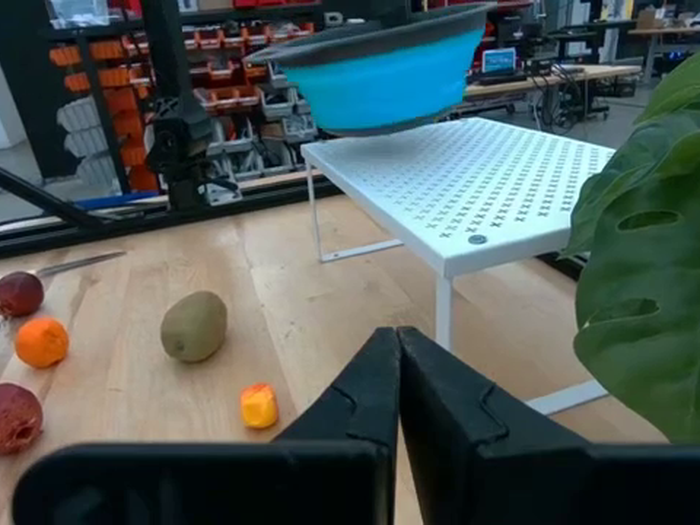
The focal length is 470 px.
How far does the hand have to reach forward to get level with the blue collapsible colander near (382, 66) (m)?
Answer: 0.262
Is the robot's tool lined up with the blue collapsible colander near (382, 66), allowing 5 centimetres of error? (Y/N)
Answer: N.
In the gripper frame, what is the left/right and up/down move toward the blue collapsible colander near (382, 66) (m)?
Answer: right by 0.013, then up by 0.070
